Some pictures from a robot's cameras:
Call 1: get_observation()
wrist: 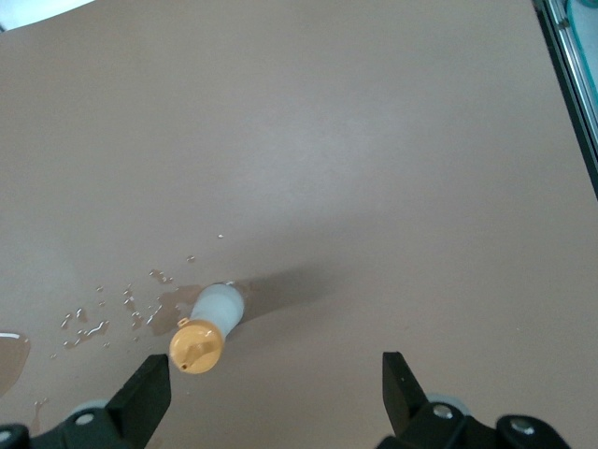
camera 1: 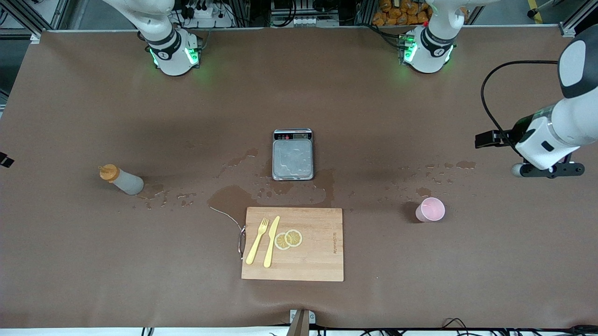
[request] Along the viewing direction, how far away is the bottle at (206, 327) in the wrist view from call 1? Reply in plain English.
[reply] About 0.381 m.
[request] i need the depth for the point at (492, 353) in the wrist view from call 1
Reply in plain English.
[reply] Roughly 0.573 m from the viewpoint.
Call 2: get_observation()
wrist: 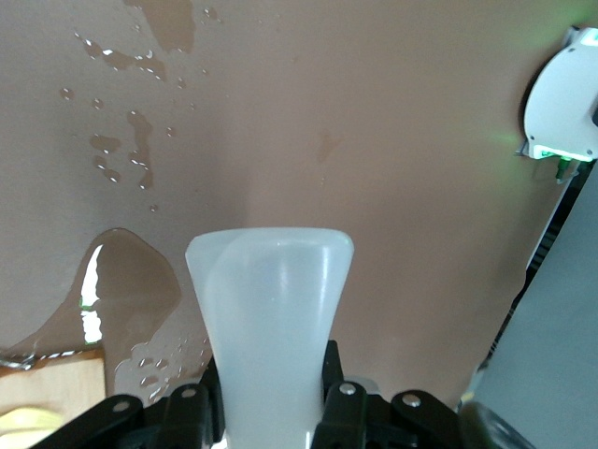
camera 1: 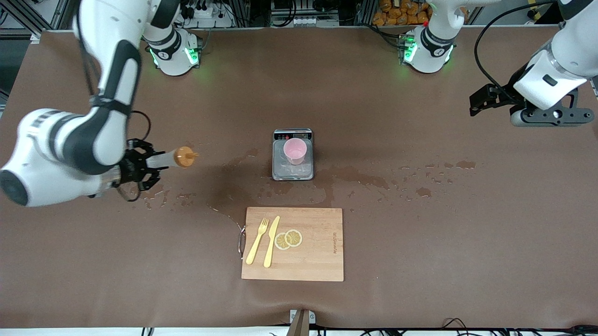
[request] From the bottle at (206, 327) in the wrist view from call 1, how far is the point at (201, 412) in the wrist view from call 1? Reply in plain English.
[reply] That's roughly 0.253 m.
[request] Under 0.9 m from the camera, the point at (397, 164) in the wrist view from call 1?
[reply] Yep
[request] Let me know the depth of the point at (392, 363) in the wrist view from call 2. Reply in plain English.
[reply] 0.709 m, roughly.
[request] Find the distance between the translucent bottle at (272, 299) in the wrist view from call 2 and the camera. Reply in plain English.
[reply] 0.128 m or so.
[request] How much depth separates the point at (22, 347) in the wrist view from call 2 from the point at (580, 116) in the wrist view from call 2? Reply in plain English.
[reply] Around 0.108 m deeper.
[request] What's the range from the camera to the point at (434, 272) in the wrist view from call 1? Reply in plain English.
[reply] Depth: 0.558 m.
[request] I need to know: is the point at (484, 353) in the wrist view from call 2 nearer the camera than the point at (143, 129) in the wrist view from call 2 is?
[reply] Nope
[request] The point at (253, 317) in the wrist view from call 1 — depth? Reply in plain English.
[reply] 0.546 m.
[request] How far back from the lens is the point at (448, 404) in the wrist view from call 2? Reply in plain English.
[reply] 0.924 m, roughly.
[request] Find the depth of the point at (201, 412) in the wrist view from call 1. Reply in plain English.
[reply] The depth is 0.551 m.
